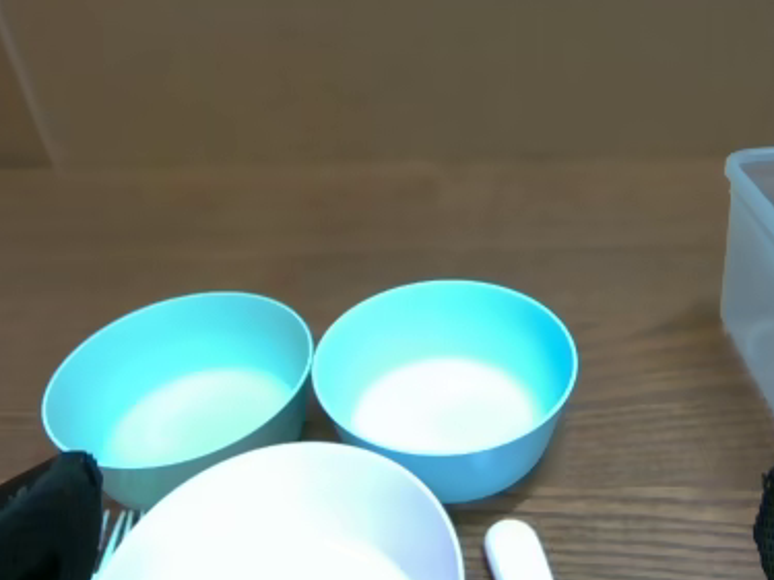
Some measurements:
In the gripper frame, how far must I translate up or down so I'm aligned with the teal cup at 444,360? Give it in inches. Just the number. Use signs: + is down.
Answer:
5.6
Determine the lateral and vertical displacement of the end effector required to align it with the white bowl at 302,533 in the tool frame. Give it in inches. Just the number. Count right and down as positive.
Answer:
(-2.0, 5.6)
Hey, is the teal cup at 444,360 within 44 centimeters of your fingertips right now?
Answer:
Yes.
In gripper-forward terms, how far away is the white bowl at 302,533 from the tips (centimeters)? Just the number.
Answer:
11.6
